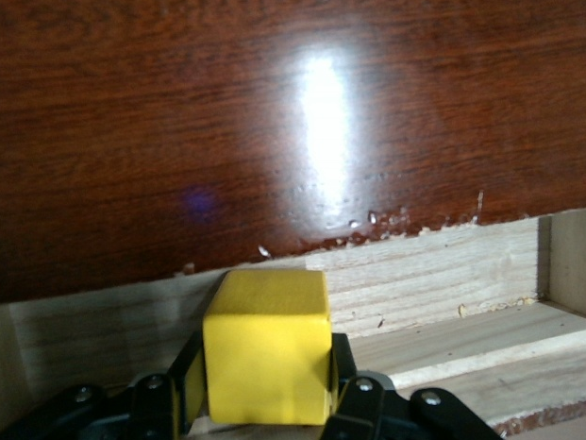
Prompt: How far is the point at (492,320) located from the point at (371,143)? [mm] A rough figure will do. Reply in plain English.
Response: That's roughly 165 mm.

Prompt: What's the spatial distance between the yellow block located at (267,344) and the point at (530,207)? [mm] A rough figure will do. Reply in plain English.
Response: Best guess: 104 mm.

Prompt: In this picture, how far from the camera is the point at (371,143)? [mm] A rough figure will do. Reply in plain English.
Response: I'd say 106 mm.

Prompt: How far from the point at (153,76) is the point at (60,199)? [mm] A rough figure will do. Reply in plain English.
Response: Roughly 39 mm in a straight line.

